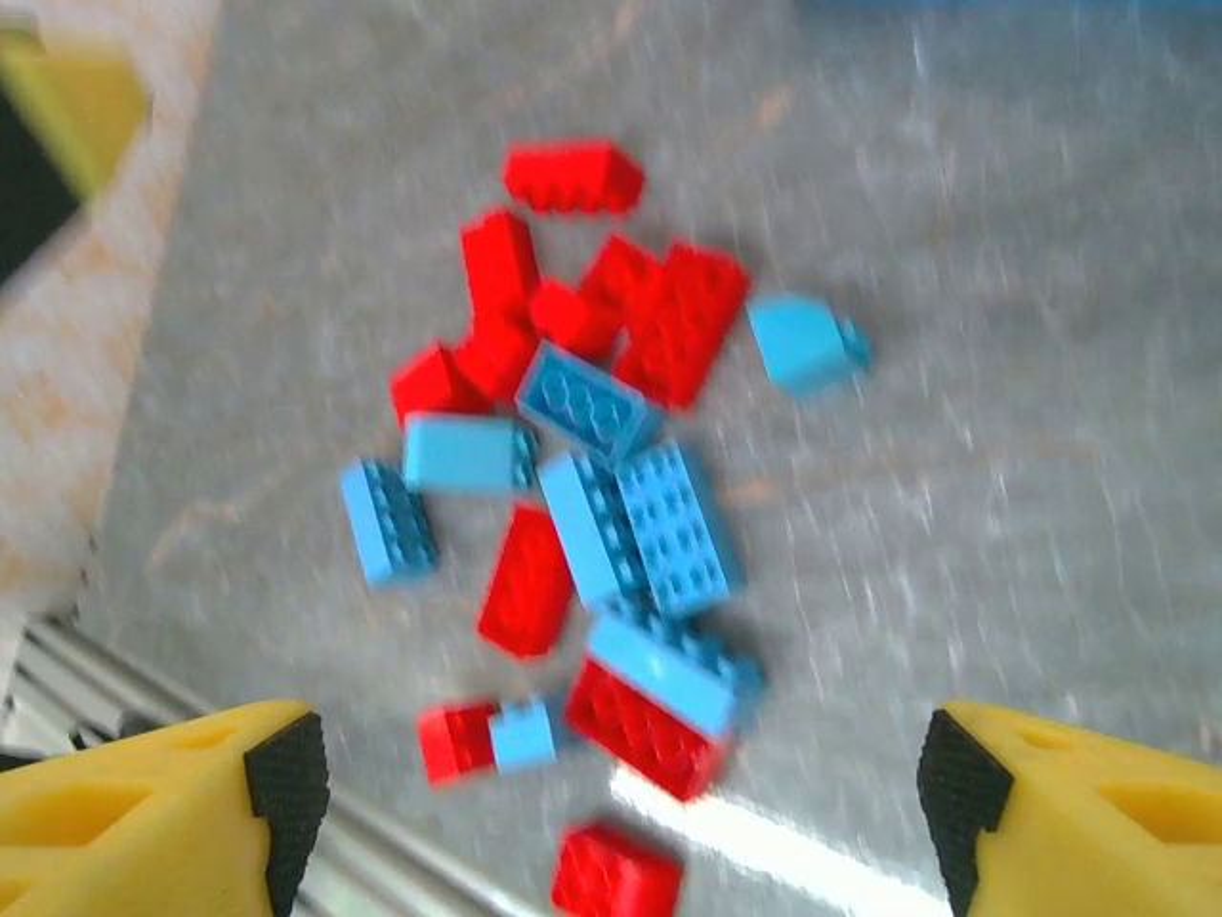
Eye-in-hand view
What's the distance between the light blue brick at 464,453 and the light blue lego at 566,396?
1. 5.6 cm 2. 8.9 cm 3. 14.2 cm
1
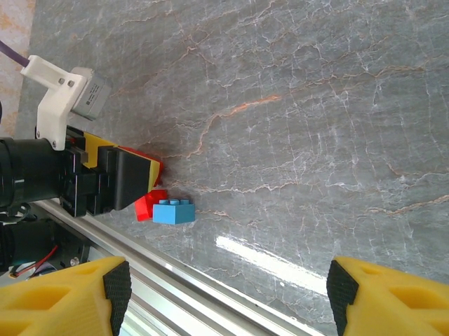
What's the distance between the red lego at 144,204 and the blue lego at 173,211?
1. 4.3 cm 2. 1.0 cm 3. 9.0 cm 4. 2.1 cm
1
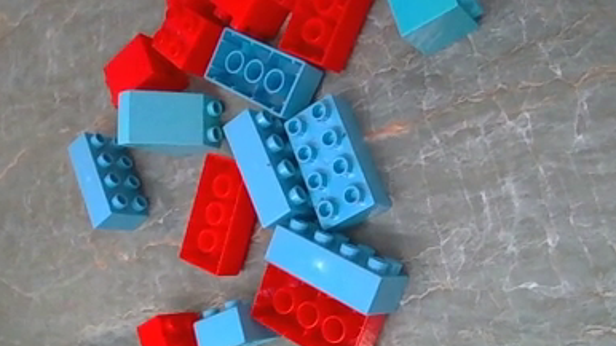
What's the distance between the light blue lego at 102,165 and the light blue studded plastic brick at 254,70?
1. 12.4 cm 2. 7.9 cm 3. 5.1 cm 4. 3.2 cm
1
